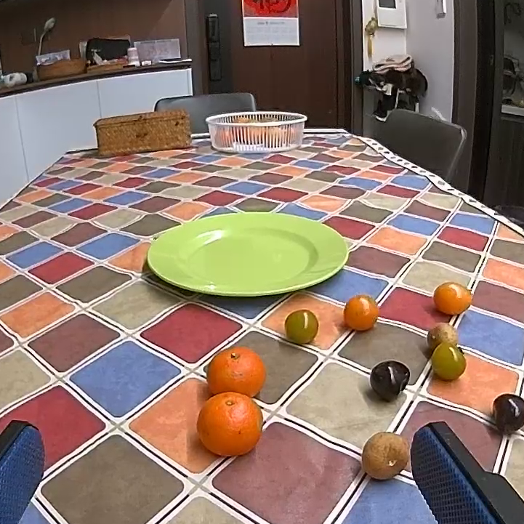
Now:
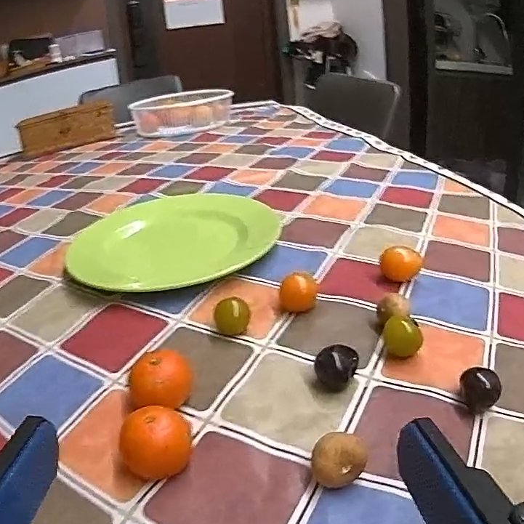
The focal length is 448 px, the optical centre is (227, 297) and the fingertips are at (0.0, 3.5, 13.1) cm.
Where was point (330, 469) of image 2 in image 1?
[379, 461]
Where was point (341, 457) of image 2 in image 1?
[389, 452]
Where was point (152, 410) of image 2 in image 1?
[232, 395]
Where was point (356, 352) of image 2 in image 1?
[408, 370]
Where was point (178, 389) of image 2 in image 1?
[252, 383]
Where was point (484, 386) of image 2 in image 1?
[513, 411]
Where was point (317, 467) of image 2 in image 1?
[368, 459]
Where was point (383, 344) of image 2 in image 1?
[430, 367]
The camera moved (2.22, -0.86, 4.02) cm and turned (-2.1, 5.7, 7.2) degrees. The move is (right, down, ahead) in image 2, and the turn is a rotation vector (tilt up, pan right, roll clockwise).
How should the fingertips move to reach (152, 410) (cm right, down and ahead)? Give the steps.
In image 1: (232, 395)
Lens distortion: small
Corrected for the turn = (232, 395) rotated by (2.1, -5.7, -7.2) degrees = (199, 380)
Disparity in x = 199 - 152 = 47 px
Pixels from centre = 199 - 227 = -28 px
Depth = (focal length * move right - pixels from centre * move ahead) / disparity = (448 * 2.22 - (-28) * 4.02) / 47 = (994.56 - (-112.56)) / 47 = 1107.12 / 47 = 23.6 cm
Right of the camera: about -4.1 cm
Down from the camera: about 6.1 cm
From the fingertips = (right, down, depth) - fingertips = (-4.1, 6.1, 23.6) - (0.0, 3.5, 13.1) = (-4.1, 2.6, 10.5) cm
Between the fingers? no
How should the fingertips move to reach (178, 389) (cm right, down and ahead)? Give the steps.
In image 1: (252, 383)
Lens distortion: small
Corrected for the turn = (252, 383) rotated by (2.1, -5.7, -7.2) degrees = (217, 365)
Disparity in x = 217 - 178 = 39 px
Pixels from centre = 217 - 227 = -10 px
Depth = (focal length * move right - pixels from centre * move ahead) / disparity = (448 * 2.22 - (-10) * 4.02) / 39 = (994.56 - (-40.2)) / 39 = 1034.76 / 39 = 26.5 cm
Right of the camera = (x - centre x) * depth / focal length = (178 - 227) * 26.5 / 448 = -2.9 cm
Down from the camera = (y - centre y) * depth / focal length = (389 - 297) * 26.5 / 448 = 5.4 cm
From the fingertips = (right, down, depth) - fingertips = (-2.9, 5.4, 26.5) - (0.0, 3.5, 13.1) = (-2.9, 1.9, 13.4) cm
Between the fingers? no
